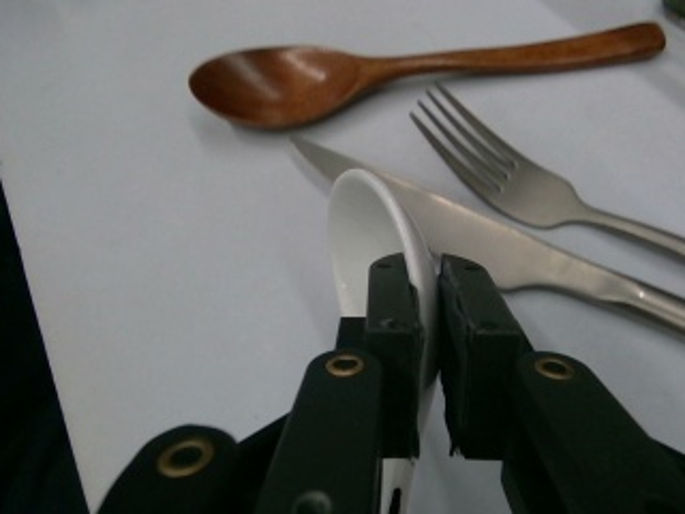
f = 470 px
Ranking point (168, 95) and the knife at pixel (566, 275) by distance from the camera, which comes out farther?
Point (168, 95).
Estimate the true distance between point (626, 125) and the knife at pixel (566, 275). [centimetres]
Roughly 6.6 cm.
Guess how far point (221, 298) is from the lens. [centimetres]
Roughly 15.7 cm.
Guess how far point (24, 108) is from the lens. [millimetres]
Roughly 226 mm.
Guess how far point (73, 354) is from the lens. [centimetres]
Roughly 15.8 cm.
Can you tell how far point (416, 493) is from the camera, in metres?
Roughly 0.119 m.
